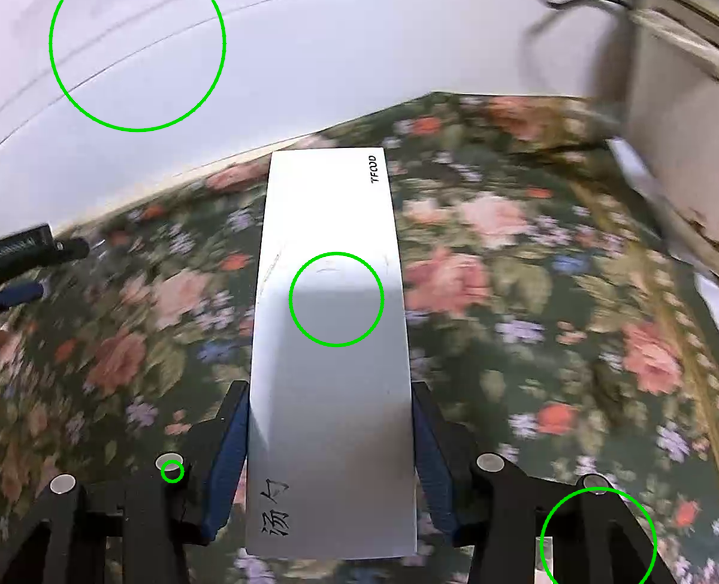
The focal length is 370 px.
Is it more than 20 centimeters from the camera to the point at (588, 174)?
Yes.
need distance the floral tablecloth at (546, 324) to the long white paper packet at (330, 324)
16.3 centimeters.
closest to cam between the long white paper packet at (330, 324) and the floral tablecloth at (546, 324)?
The long white paper packet.
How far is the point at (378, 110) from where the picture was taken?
29.3 centimeters.
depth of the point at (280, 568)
15.2 centimeters.
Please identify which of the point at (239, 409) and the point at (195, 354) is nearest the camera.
The point at (239, 409).
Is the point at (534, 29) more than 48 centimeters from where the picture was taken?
No.
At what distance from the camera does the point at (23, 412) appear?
22.1 centimeters.
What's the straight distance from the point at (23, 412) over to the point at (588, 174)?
55.0 centimeters.
